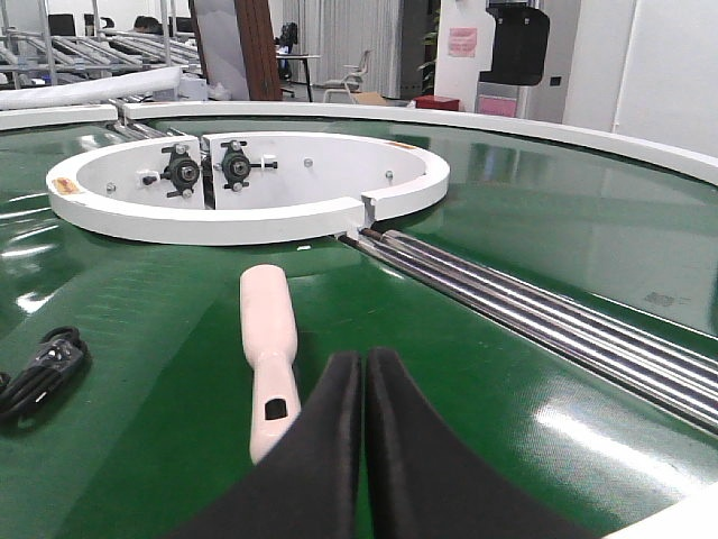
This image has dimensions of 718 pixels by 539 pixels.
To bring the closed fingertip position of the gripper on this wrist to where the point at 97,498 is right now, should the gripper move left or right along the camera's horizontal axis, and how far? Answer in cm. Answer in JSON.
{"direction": "left", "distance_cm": 15.0}

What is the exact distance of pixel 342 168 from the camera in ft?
3.87

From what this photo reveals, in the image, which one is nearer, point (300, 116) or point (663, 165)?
point (663, 165)

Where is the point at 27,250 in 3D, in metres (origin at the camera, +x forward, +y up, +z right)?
(0.647, 0.001, -0.387)

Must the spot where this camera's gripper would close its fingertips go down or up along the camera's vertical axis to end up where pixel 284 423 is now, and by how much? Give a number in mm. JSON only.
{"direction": "down", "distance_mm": 46}

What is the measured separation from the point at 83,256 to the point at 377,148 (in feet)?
2.12

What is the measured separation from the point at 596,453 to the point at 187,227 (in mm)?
489

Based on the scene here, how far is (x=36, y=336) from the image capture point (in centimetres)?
47.8

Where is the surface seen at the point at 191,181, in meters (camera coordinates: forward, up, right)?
(1.096, 0.140, -0.335)

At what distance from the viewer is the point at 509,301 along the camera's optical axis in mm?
563

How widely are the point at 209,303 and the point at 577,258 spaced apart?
43.6 centimetres

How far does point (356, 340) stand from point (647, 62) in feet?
11.06

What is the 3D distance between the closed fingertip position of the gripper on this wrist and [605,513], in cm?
26.6

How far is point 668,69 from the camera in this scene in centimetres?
312.3

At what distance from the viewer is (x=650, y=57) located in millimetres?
3178

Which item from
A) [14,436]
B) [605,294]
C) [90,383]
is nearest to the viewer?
[14,436]

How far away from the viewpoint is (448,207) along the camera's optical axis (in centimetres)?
87.3

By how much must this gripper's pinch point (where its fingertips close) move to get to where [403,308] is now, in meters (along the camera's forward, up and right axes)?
(0.421, -0.025, 0.041)

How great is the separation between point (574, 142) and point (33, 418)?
1297 millimetres

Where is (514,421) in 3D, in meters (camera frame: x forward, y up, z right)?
(0.388, -0.118, 0.106)

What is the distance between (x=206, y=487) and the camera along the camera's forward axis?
32.7 cm

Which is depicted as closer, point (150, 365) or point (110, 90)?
point (150, 365)

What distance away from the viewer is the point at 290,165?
120.0 centimetres

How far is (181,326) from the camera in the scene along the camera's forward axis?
498mm

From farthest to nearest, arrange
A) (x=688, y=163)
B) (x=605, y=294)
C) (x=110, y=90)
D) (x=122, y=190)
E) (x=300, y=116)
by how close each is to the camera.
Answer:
(x=110, y=90)
(x=300, y=116)
(x=688, y=163)
(x=122, y=190)
(x=605, y=294)

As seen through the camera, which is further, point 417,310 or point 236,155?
point 236,155

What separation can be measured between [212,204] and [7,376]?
78.9 centimetres
